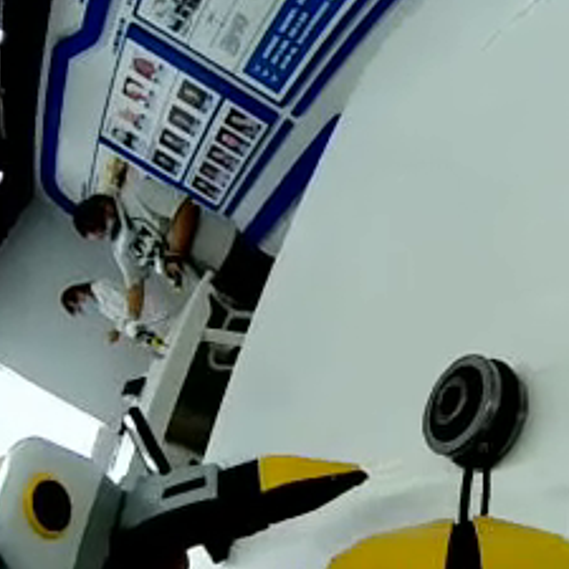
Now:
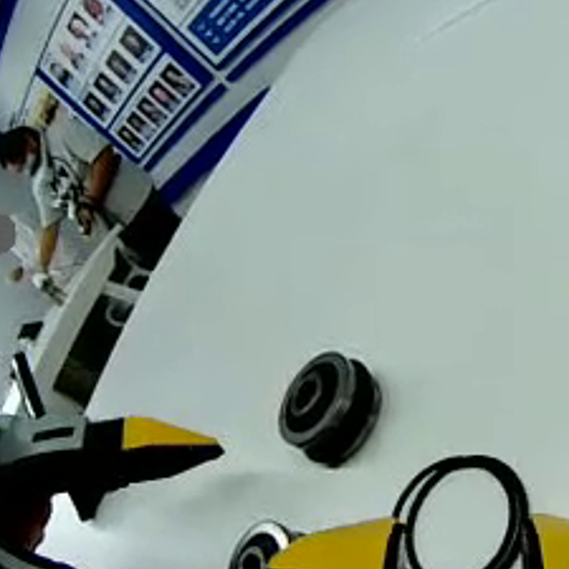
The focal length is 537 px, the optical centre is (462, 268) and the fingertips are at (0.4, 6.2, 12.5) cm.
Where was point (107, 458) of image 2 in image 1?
[244, 503]
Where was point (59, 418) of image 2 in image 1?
[186, 471]
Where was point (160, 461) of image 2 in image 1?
[302, 497]
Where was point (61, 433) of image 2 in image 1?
[192, 485]
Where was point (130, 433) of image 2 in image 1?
[266, 474]
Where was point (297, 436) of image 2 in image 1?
[445, 445]
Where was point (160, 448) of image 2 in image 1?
[301, 484]
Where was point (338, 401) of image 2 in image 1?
[486, 403]
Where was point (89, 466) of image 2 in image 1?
[225, 514]
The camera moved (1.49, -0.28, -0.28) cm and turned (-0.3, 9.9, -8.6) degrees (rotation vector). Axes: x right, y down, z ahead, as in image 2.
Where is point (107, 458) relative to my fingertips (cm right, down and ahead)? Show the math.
Same point in image 1: (244, 503)
Lens distortion: too large to triangulate
Depth by eye: about 19.5 cm
Right of the camera: about -16.3 cm
Down from the camera: about 8.7 cm
Offset = (right, down, depth) - fingertips = (-16.3, 8.7, 19.5) - (0.4, 6.2, 12.5) = (-16.7, 2.5, 7.0) cm
Between the fingers? no
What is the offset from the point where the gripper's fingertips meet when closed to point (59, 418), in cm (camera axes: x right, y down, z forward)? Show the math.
Same point in image 1: (186, 471)
Lens distortion: too large to triangulate
Depth by eye: about 20.7 cm
Right of the camera: about -20.4 cm
Down from the camera: about 7.6 cm
Offset = (right, down, depth) - fingertips = (-20.4, 7.6, 20.7) - (0.4, 6.2, 12.5) = (-20.8, 1.4, 8.2) cm
Between the fingers? no
